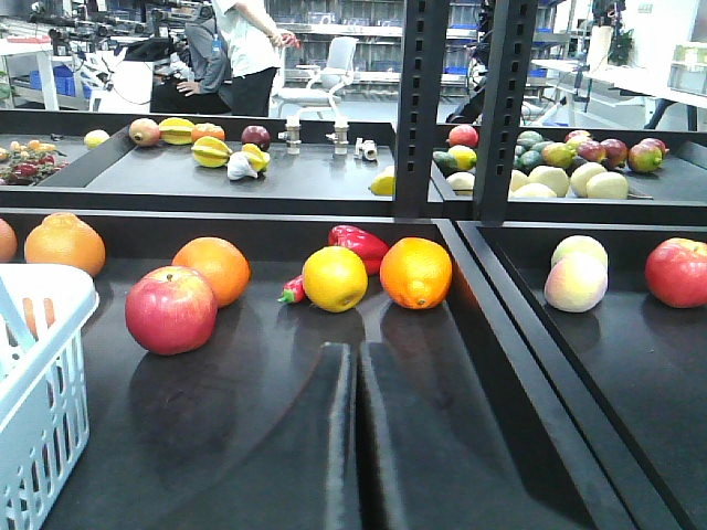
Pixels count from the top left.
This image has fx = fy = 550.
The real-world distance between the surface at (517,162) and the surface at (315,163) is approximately 19.9 in.
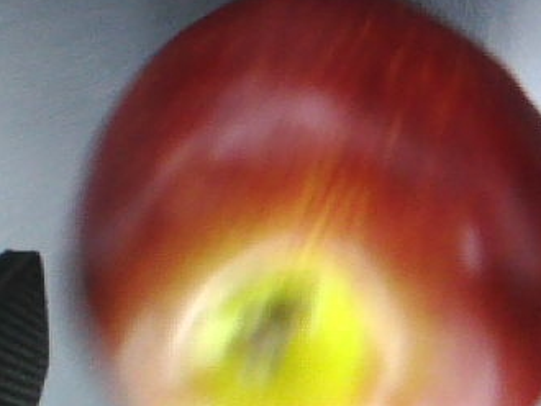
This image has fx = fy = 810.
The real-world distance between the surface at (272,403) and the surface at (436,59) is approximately 1.8 in.
